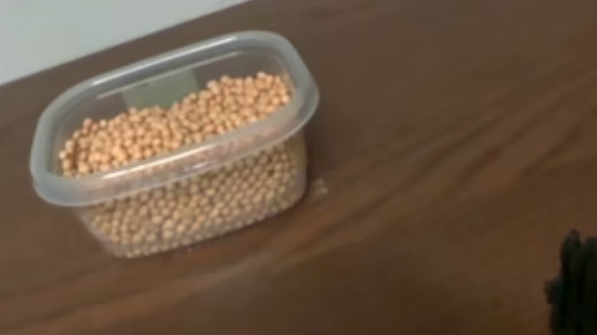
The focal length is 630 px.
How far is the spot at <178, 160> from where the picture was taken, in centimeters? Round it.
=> approximately 30cm
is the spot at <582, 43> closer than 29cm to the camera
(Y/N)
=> N
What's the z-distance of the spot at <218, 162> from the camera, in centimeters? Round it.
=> approximately 31cm
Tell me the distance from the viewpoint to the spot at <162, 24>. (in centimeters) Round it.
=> approximately 60cm
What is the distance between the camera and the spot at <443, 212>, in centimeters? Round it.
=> approximately 34cm
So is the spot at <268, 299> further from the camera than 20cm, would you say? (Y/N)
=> Y
